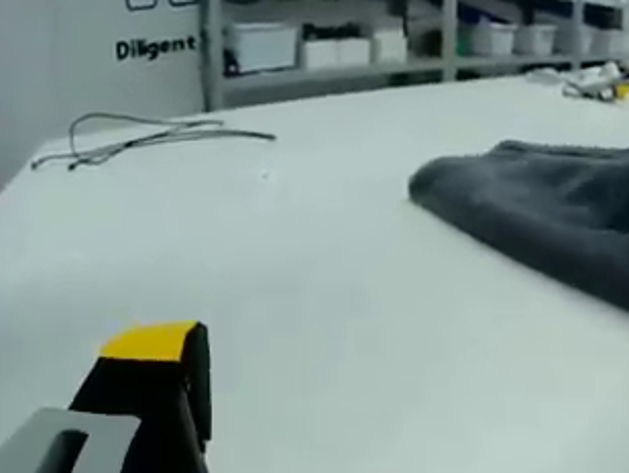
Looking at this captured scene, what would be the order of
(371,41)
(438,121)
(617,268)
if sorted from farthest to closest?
(371,41), (438,121), (617,268)

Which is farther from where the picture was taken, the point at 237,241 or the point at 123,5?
the point at 123,5

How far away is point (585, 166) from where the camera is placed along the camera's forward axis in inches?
15.30

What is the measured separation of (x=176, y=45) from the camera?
2649 mm

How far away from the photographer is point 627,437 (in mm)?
181

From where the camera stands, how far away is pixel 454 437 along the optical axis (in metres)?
0.221

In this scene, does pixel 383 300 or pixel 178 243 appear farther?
pixel 178 243

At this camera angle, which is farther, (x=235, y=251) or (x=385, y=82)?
(x=385, y=82)

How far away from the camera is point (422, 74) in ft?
10.589

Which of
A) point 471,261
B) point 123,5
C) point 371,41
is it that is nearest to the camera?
point 471,261

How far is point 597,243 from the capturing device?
31.2 cm

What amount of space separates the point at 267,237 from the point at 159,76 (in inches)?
104.36

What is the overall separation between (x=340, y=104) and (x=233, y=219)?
703mm

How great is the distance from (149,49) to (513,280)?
287.9 cm

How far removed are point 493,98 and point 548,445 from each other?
3.581 ft

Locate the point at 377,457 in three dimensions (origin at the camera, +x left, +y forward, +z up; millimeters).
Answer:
(-26, 218, -124)

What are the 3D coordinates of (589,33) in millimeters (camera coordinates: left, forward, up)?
(-2779, 3408, 2039)

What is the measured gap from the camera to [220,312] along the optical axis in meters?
0.354

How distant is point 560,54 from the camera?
3.340 metres

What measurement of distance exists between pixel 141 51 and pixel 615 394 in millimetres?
3015

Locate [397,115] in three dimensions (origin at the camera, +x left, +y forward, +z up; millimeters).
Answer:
(-191, 961, 281)

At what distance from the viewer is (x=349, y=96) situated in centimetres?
121.1

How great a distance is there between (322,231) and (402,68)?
2.502 metres
